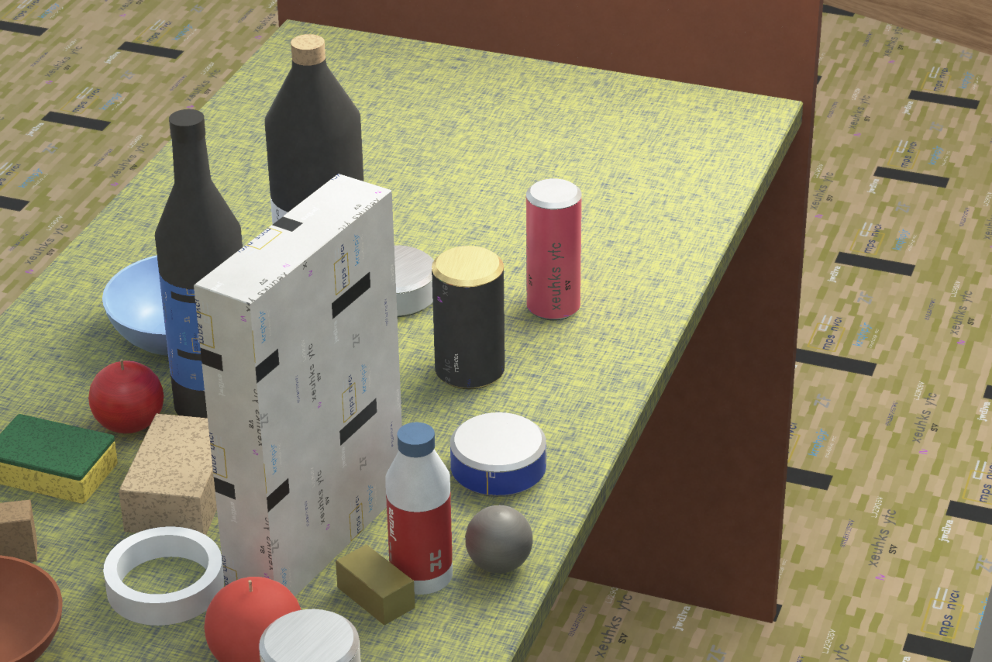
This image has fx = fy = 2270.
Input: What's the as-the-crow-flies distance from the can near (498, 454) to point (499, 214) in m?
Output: 0.5
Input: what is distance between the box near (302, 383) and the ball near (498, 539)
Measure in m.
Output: 0.2
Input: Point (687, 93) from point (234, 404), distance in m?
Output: 1.0
